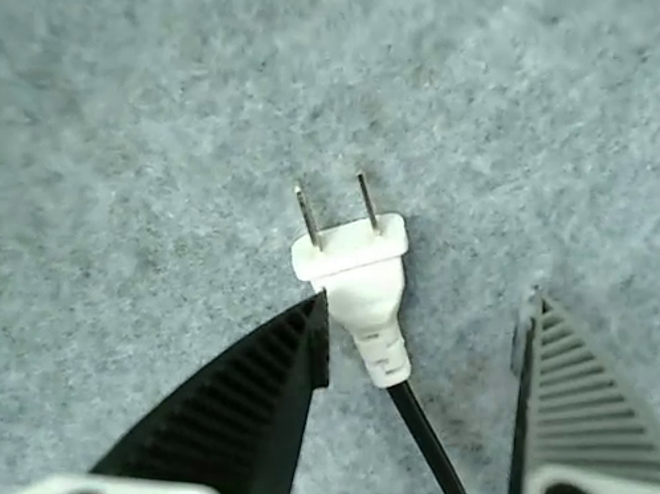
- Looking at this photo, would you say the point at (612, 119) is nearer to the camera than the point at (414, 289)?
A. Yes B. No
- A. Yes
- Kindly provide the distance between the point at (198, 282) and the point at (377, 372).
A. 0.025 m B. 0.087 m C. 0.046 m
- C. 0.046 m
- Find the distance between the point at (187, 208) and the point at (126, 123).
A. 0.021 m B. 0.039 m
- A. 0.021 m
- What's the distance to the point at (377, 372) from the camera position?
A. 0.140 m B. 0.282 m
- A. 0.140 m
